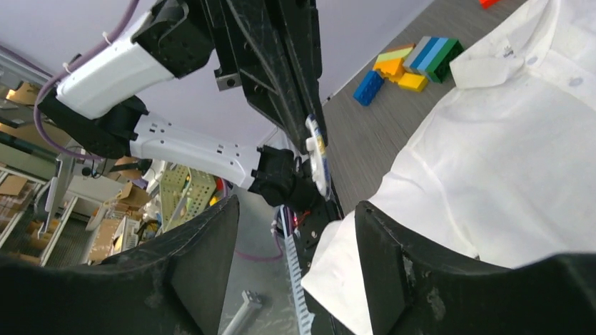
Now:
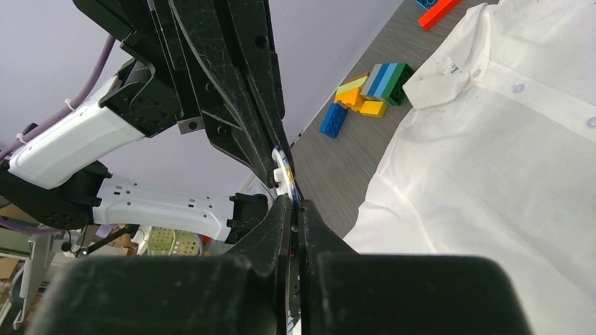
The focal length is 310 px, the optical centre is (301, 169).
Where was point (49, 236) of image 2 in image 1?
[72, 159]
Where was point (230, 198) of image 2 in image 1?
[258, 149]
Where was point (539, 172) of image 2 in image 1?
[579, 167]
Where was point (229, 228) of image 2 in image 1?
[253, 178]
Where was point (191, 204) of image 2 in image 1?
[220, 150]
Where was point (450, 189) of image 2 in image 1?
[482, 171]
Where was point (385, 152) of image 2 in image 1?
[418, 126]
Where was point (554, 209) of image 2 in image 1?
[587, 204]
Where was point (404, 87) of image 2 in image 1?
[451, 64]
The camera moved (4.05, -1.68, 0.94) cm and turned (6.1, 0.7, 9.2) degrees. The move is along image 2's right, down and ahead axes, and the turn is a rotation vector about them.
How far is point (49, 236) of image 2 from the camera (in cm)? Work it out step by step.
Same point in image 1: (72, 159)
Lens distortion: small
Without the rotation = (72, 159) rotated by (-6.1, -0.7, -9.2) degrees = (68, 230)
Parallax in x = 68 - 49 = 19 px
Pixels from centre = 68 - 301 = -233 px
Depth = (focal length · move right - pixels from centre · move ahead) / parallax = (310 · 4.05 - (-233) · 0.94) / 19 = (1255.5 - (-219.02)) / 19 = 1474.52 / 19 = 77.6 cm
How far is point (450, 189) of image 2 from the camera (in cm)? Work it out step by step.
Same point in image 1: (482, 171)
Lens distortion: small
Without the rotation = (482, 171) rotated by (-6.1, -0.7, -9.2) degrees = (478, 175)
Parallax in x = 478 - 450 = 28 px
Pixels from centre = 478 - 301 = 177 px
Depth = (focal length · move right - pixels from centre · move ahead) / parallax = (310 · 4.05 - 177 · 0.94) / 28 = (1255.5 - 166.38) / 28 = 1089.12 / 28 = 38.9 cm
